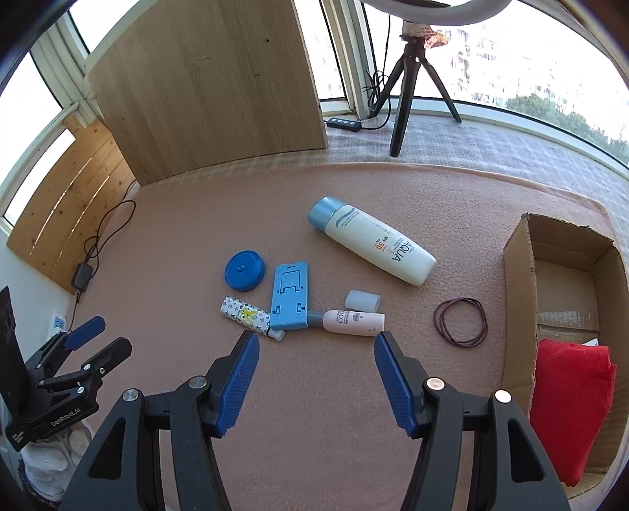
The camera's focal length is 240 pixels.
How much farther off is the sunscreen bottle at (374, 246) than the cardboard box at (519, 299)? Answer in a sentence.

How much farther the sunscreen bottle at (374, 246) is than the cardboard box at (519, 299) from the camera: 3.3 inches.

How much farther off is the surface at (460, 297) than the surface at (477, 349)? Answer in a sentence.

How much farther the surface at (460, 297) is than the surface at (477, 349) from the camera: 1.1 inches.

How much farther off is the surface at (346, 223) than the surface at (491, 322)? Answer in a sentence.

How much farther the surface at (346, 223) is than the surface at (491, 322) from the camera: 2.7 inches.

